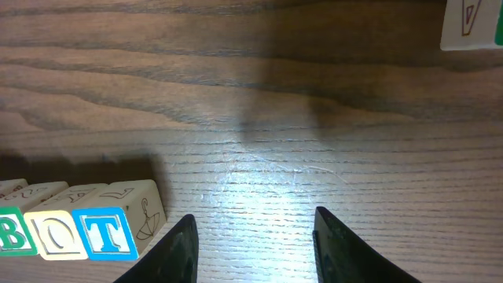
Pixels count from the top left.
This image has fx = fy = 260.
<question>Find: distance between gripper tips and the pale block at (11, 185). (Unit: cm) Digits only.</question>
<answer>15.9</answer>
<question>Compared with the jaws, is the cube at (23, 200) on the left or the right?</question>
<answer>left</answer>
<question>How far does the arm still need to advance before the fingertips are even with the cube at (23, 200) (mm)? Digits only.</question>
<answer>38</answer>
